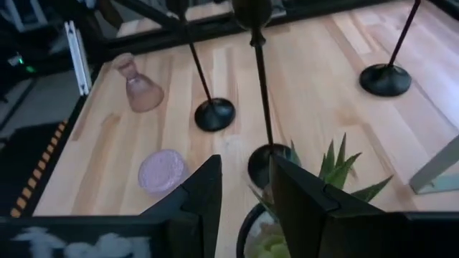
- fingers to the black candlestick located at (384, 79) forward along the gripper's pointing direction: 9.9 inches.
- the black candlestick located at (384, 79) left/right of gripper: Right.
